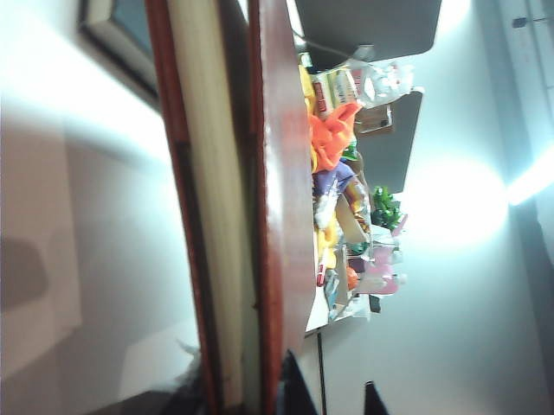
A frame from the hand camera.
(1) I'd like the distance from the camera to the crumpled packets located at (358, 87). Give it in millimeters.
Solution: 990 mm
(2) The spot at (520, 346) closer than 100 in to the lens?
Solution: no
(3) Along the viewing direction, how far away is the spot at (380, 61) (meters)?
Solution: 1.049 m
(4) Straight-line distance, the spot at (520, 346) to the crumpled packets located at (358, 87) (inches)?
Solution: 176.4 in
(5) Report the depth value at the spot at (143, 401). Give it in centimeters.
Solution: 23.2 cm
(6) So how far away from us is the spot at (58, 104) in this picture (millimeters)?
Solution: 187 mm
